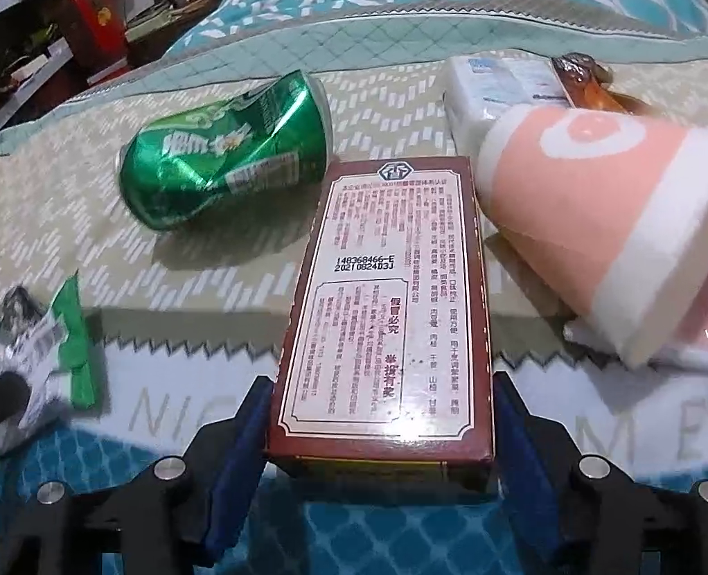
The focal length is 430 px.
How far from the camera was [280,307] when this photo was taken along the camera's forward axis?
0.164 meters

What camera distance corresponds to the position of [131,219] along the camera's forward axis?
23.5cm

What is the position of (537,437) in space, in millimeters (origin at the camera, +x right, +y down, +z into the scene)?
(39, 32, 81)

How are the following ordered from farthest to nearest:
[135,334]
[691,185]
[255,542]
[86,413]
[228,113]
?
[228,113]
[135,334]
[86,413]
[255,542]
[691,185]

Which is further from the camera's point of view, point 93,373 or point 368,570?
point 93,373

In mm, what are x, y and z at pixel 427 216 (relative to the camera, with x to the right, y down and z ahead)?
(25, -24, 143)

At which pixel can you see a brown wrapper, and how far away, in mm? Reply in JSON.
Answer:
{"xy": [589, 82], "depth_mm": 161}

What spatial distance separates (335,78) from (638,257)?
0.289 meters

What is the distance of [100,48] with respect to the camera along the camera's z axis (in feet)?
4.455

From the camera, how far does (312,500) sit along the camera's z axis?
0.371 feet

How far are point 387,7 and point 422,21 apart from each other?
0.053 m

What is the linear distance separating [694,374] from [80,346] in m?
0.237

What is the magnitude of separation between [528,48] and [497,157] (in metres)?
0.264

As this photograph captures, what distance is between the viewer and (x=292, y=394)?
109mm

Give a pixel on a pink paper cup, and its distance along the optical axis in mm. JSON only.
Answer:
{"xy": [609, 207], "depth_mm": 100}

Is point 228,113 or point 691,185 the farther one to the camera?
point 228,113

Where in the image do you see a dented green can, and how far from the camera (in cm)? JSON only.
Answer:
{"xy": [225, 152], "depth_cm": 17.9}

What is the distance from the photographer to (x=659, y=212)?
3.51 inches

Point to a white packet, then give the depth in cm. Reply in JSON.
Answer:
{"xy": [499, 82], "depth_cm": 18.6}

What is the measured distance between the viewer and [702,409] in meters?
0.098

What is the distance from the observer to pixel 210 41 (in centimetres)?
45.3

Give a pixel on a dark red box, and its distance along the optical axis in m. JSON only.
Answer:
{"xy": [391, 304], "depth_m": 0.121}
